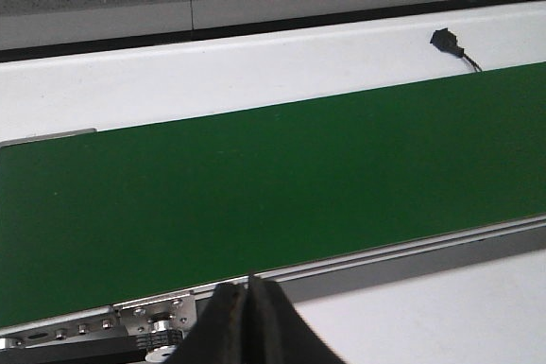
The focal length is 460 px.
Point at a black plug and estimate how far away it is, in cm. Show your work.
Location: (444, 40)
Endpoints: (434, 32), (464, 55)
Apparent size = sqrt((464 - 434)**2 + (55 - 32)**2) = 38 px
Real size ~ 4.3 cm
Distance from the camera = focal length * real size / apparent size = 460 * 4.3 / 38 = 52.1 cm
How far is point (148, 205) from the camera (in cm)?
33.9
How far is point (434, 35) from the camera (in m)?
0.549
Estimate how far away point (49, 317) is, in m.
0.290
